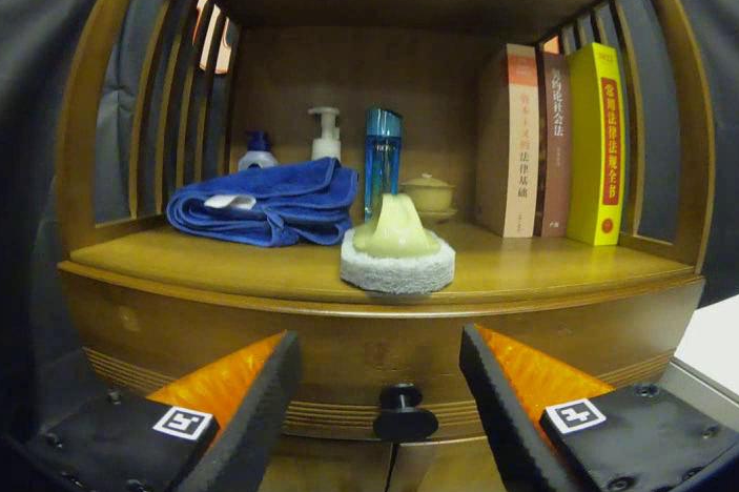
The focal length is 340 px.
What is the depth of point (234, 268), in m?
0.230
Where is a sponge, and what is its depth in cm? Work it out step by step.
Position in the image: (381, 273)
Opposite edges: (341, 260), (455, 264)
Apparent span = √((455 − 341)² + (264 − 260)²) = 114 px
Actual span ≈ 7.1 cm
Depth = focal length × actual span / apparent span = 340 × 7.1 / 114 = 21.2 cm
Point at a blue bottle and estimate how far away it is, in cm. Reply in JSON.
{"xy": [381, 121], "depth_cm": 48.0}
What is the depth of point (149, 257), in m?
0.229
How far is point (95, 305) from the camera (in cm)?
18.6
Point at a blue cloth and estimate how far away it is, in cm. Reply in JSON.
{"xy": [302, 192], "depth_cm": 32.4}
